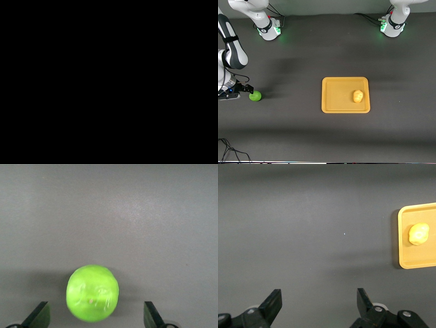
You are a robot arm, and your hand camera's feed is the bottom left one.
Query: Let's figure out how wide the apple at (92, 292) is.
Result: 6.7 cm
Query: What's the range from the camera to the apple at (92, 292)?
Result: 19.0 cm
